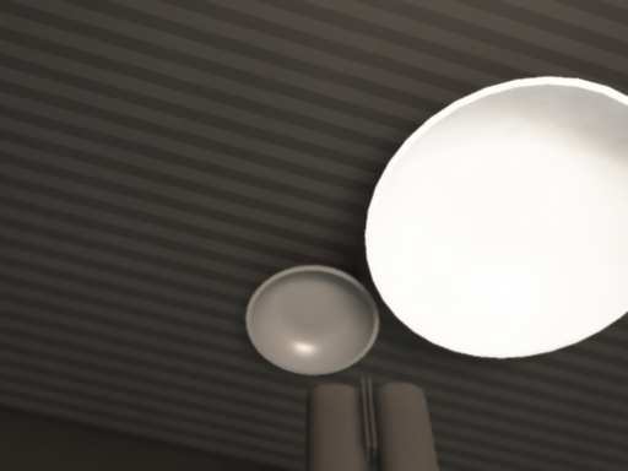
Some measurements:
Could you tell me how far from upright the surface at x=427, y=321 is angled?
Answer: Approximately 22°
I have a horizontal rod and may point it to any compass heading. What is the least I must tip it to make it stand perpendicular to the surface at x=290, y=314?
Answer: Approximately 89°
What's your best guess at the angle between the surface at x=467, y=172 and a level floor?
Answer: Approximately 0°
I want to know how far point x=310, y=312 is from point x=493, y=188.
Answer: Approximately 144 mm
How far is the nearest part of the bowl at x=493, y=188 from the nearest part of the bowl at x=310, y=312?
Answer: Approximately 21 mm
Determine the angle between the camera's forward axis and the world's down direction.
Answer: Approximately 28°
